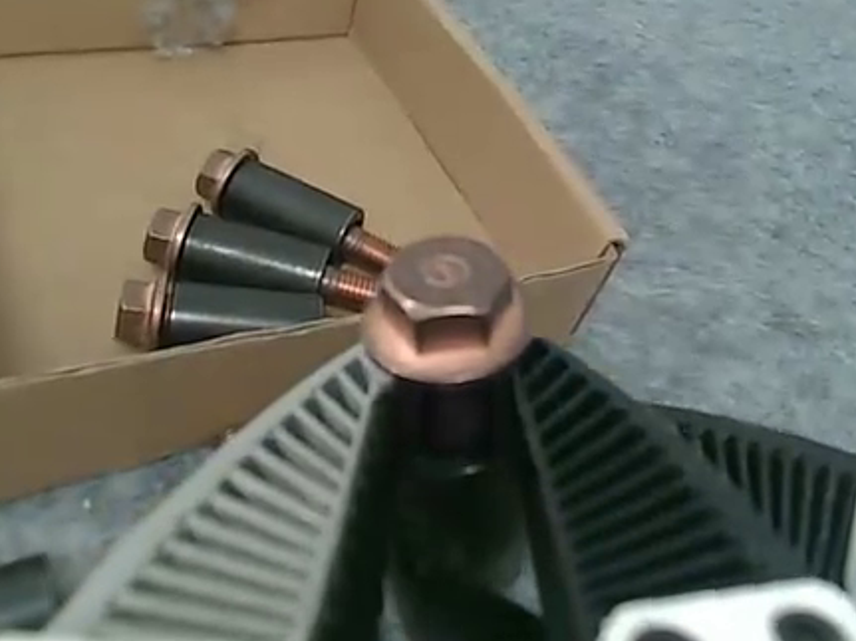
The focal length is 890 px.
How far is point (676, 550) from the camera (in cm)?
8.4
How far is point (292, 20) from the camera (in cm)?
34.5
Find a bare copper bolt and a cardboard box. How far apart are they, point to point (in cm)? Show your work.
Bare copper bolt: pixel (441, 322), depth ~ 11.5 cm
Cardboard box: pixel (44, 131), depth ~ 28.3 cm
Gap in the image plane ~ 14.7 cm
Depth gap = 28.3 - 11.5 = 16.8 cm
Total distance = sqrt(gap in the image plane**2 + depth gap**2) = sqrt(14.7**2 + 16.8**2) = 22.3 cm
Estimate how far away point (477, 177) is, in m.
0.31
